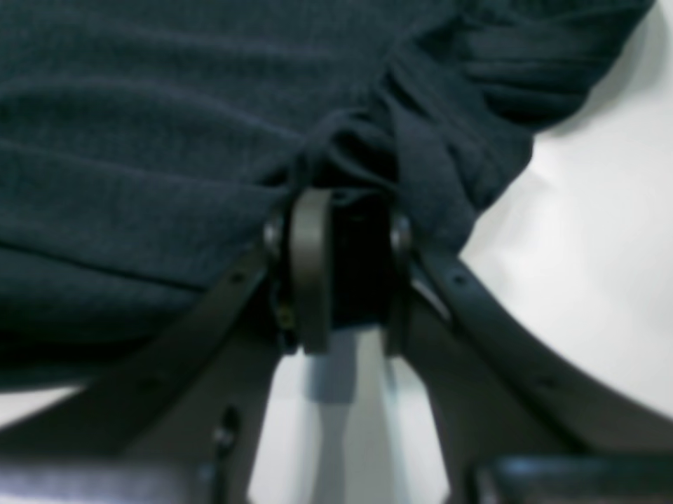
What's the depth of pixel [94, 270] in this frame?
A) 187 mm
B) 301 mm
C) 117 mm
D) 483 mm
C) 117 mm
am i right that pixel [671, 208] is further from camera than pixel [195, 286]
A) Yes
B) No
A) Yes
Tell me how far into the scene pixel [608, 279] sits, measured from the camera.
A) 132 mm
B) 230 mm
A) 132 mm
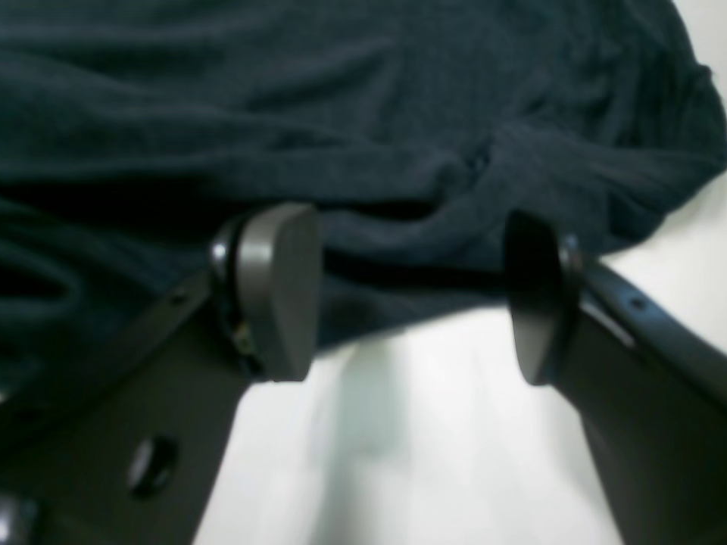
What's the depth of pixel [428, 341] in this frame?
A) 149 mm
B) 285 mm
A) 149 mm
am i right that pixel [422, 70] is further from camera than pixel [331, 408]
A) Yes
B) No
A) Yes
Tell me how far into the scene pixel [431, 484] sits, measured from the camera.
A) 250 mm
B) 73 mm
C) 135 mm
C) 135 mm
